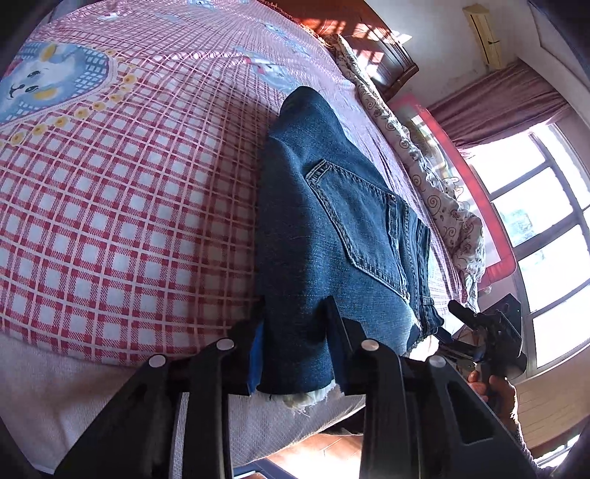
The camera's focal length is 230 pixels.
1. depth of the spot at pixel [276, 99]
It's 24.1 cm away.
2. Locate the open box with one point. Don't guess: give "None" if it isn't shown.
None
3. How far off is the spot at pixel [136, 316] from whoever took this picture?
Estimated at 7.5 cm.
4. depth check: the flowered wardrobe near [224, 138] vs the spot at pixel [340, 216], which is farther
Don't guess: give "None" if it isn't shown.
None
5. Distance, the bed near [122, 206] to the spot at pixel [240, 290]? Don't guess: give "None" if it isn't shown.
~7.5 cm
